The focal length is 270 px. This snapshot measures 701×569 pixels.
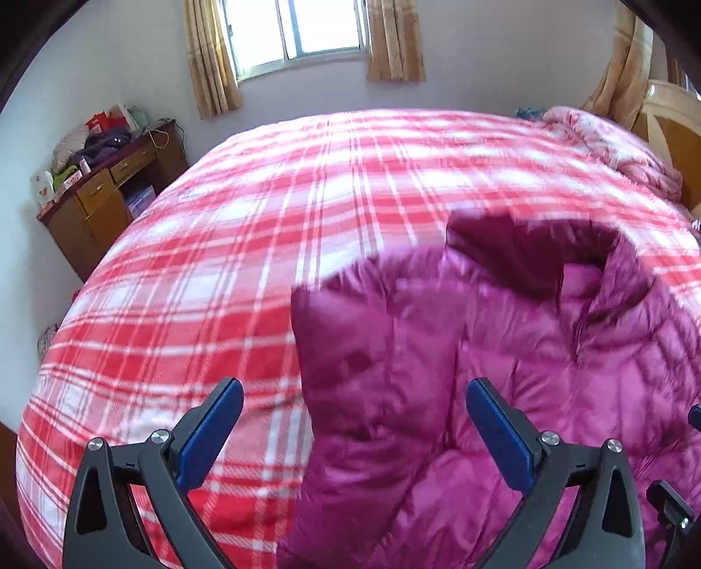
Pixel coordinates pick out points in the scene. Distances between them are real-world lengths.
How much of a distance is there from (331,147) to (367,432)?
604 millimetres

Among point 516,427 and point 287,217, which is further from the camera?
point 287,217

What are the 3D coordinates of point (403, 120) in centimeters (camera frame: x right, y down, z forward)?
(16.6, -60.3, 73.9)

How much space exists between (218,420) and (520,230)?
0.764 feet

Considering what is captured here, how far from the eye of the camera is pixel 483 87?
50.65 inches

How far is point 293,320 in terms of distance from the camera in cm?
16.6

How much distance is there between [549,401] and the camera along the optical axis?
0.132 metres

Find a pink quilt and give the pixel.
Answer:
(613, 145)

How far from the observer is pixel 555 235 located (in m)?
0.161

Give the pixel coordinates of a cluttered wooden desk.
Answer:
[105, 187]

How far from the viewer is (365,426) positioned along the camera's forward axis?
12.6 centimetres

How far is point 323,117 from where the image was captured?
2.933 ft

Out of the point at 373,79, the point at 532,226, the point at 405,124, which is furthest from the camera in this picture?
the point at 373,79

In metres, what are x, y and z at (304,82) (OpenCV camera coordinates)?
(-0.337, -1.517, 1.384)

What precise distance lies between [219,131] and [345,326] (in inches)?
86.99

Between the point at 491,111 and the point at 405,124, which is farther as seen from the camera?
the point at 491,111

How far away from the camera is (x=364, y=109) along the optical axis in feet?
5.059

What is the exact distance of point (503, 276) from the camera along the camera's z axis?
20.4cm

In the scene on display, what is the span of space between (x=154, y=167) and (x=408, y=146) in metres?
1.925
